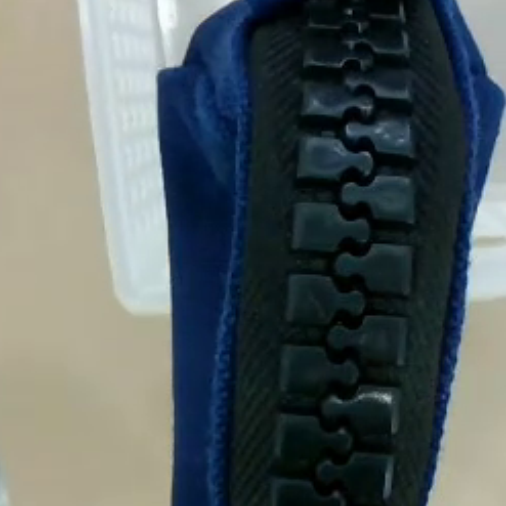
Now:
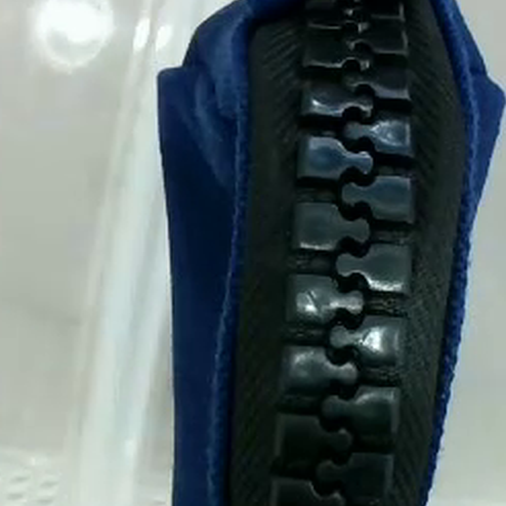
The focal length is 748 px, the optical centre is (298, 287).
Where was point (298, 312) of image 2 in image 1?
moved
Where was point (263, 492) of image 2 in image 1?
on the gripper
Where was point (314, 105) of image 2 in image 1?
moved
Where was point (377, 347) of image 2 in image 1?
moved
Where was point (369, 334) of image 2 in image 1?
moved
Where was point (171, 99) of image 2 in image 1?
on the gripper
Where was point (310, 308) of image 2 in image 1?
moved
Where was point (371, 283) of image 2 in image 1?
moved
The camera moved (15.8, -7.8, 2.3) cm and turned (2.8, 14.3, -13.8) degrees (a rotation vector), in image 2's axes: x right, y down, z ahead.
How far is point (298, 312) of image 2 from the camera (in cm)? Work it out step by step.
Same point in image 1: it moved, so can't triangulate
Depth by eye: about 7.5 cm
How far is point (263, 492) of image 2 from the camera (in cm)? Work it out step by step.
Same point in image 1: it moves with the camera, so can't triangulate
Depth by eye: about 7.9 cm
